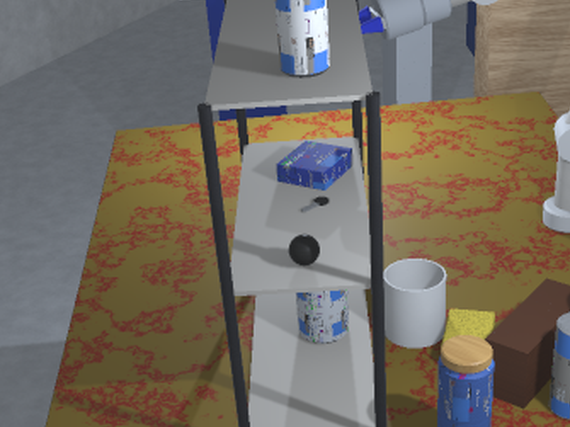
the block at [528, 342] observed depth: 3.9 ft.
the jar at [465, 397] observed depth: 3.6 ft.
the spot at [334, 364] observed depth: 4.3 ft.
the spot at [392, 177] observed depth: 6.0 ft.
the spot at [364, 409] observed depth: 4.0 ft.
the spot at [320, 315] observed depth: 4.4 ft.
